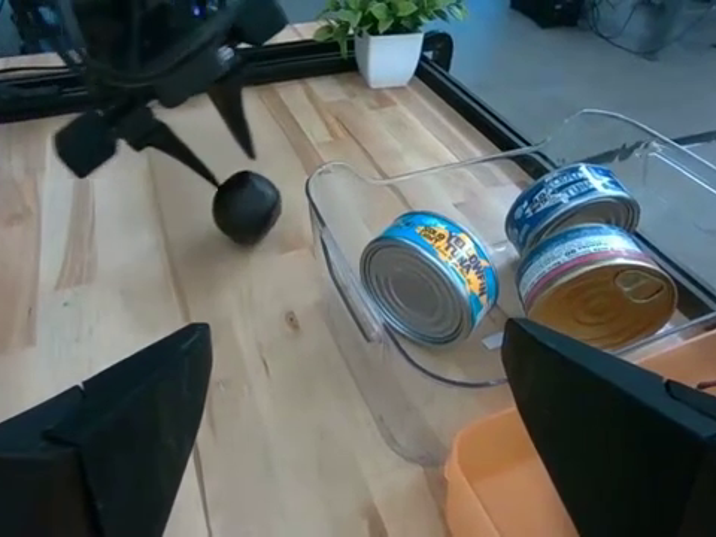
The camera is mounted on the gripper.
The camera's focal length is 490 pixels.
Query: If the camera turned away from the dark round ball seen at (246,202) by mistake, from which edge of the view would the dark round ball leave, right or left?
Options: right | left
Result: left
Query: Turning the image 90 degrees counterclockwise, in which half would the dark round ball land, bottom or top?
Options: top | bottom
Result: bottom
